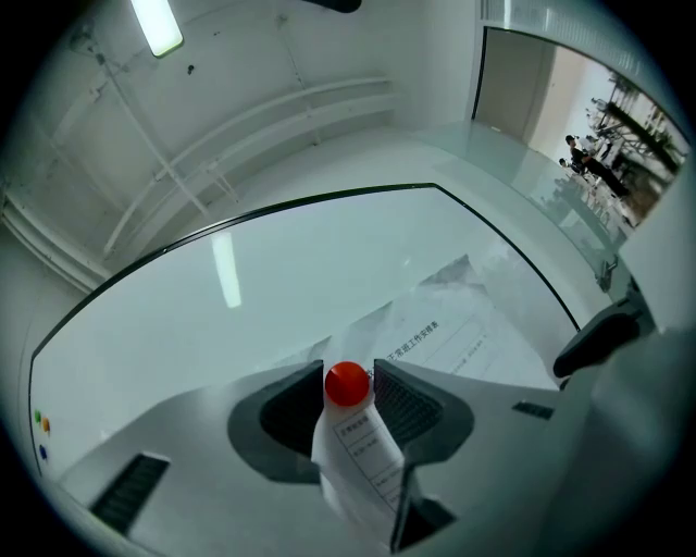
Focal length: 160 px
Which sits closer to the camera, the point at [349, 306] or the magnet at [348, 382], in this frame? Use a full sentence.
For the point at [349, 306] versus the magnet at [348, 382], closer to the camera is the magnet at [348, 382].
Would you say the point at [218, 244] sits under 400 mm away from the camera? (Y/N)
Y
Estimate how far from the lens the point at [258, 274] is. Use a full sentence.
The camera sees the point at [258, 274] at a depth of 14.2 cm.
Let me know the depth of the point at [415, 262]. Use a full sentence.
From where the picture was taken, the point at [415, 262] is about 16.8 cm away.
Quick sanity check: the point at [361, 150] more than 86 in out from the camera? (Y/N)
N
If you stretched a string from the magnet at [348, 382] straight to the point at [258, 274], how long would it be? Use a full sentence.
distance from the magnet at [348, 382] to the point at [258, 274] is roughly 11.9 cm
